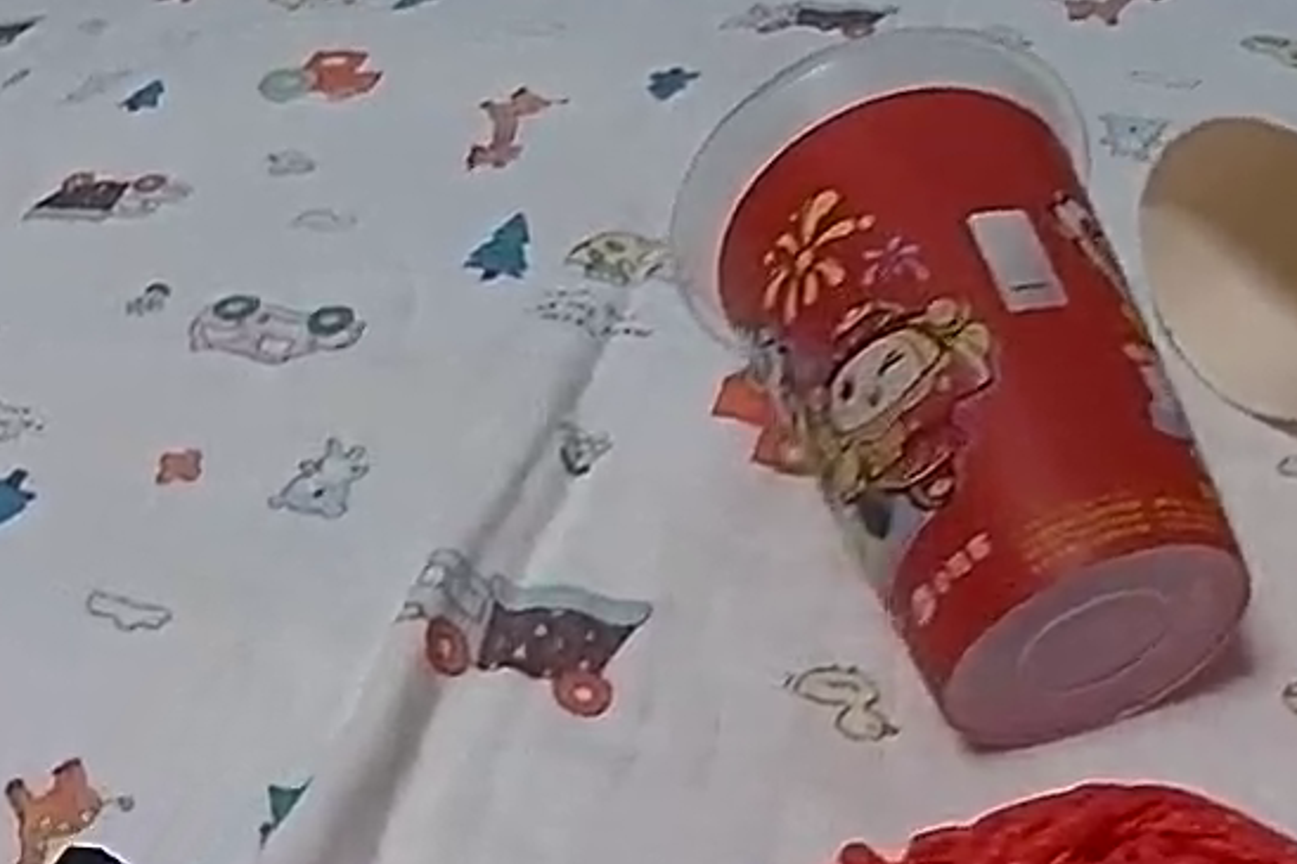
If you stood where the camera is, facing the same way, which way, left or right, would you turn your head to look straight at the red cup?
right

If a grasp were aimed at the exact centre of this view, on which side of the printed cloth at (164, 405) would the gripper close, left or right?
right

Rotating the image by a full turn, which half holds the red cup, left or right?
right

